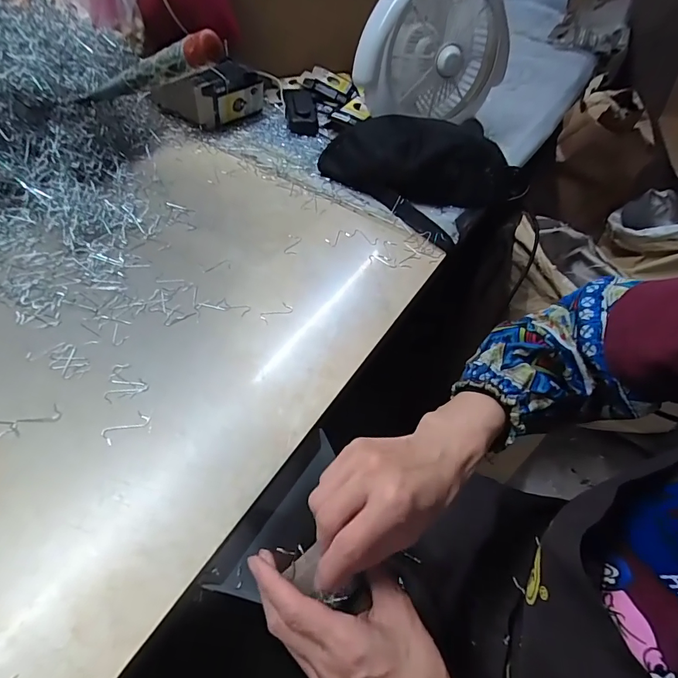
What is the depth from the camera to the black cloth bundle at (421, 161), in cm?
58.4
